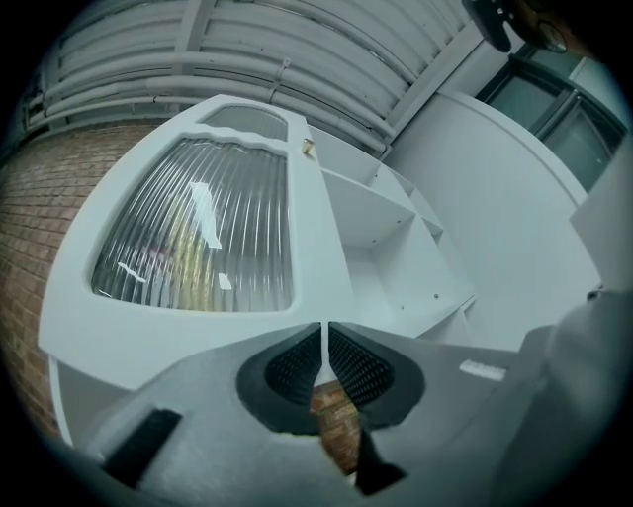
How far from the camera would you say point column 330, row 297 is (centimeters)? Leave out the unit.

13.2

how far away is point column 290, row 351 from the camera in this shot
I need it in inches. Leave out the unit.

2.8

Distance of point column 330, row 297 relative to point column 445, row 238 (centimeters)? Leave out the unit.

74.7

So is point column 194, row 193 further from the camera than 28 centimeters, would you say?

No.

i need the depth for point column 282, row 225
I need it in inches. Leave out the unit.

6.1

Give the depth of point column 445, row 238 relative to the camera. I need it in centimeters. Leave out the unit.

57.9

